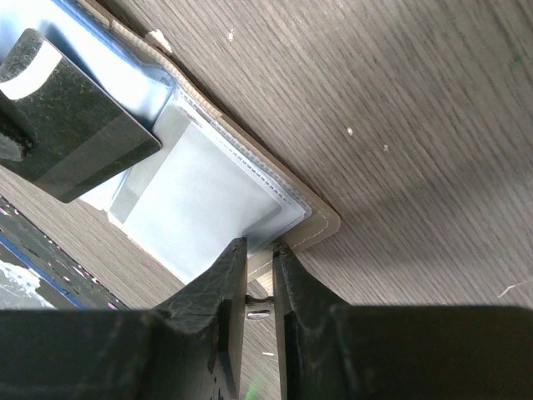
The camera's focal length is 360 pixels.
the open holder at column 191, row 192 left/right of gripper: left
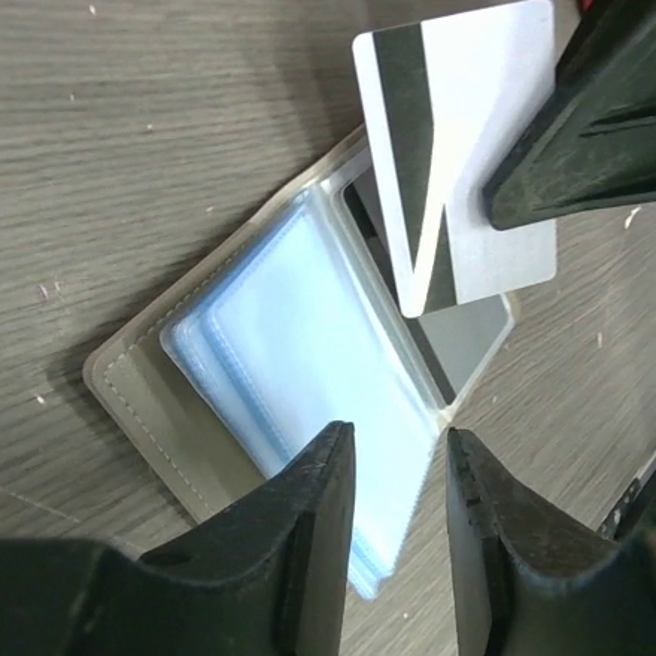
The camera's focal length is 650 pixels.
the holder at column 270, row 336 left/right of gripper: left
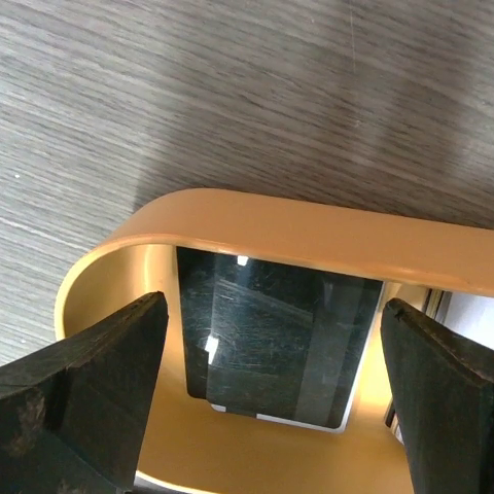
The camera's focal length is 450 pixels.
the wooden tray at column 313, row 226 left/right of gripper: right
